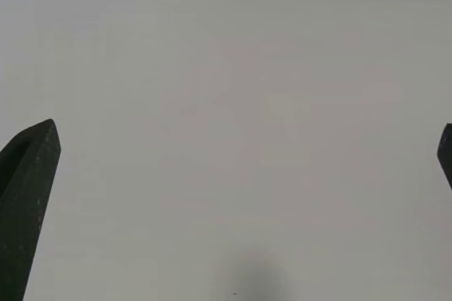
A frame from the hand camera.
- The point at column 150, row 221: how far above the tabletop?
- Roughly 0.0 inches.
